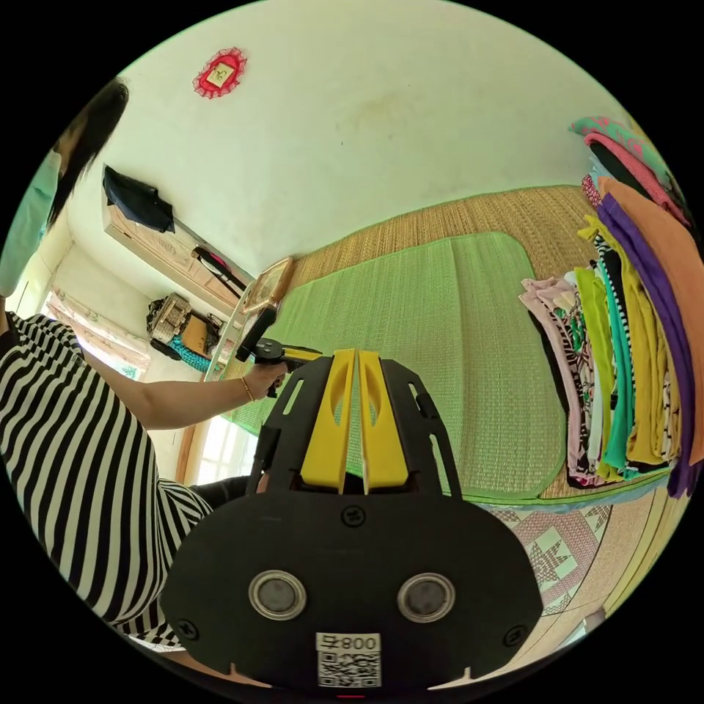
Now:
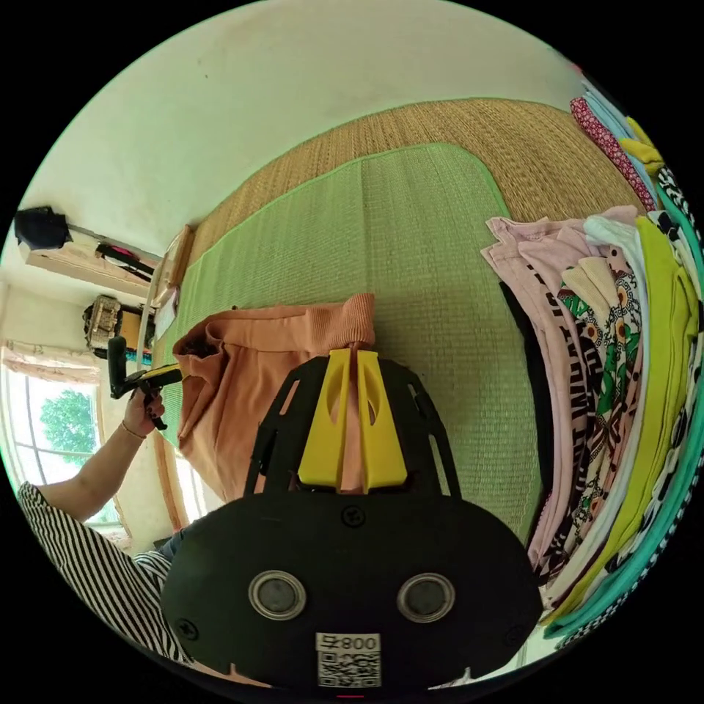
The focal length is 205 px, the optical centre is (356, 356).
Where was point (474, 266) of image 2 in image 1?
[516, 304]
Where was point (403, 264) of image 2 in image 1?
[480, 302]
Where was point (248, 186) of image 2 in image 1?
[355, 239]
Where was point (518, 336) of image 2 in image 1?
[539, 336]
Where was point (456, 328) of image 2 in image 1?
[508, 332]
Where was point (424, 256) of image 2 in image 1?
[490, 299]
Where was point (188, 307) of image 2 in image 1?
[292, 319]
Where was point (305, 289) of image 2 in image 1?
[420, 312]
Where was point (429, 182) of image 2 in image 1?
[491, 258]
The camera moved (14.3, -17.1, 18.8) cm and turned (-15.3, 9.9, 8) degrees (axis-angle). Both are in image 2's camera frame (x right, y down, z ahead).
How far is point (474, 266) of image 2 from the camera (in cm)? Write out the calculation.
Same point in image 1: (516, 304)
Lens distortion: too large to triangulate
Depth ≈ 21.3 cm
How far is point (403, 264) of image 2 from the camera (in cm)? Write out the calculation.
Same point in image 1: (480, 302)
Lens distortion: too large to triangulate
Depth ≈ 25.5 cm
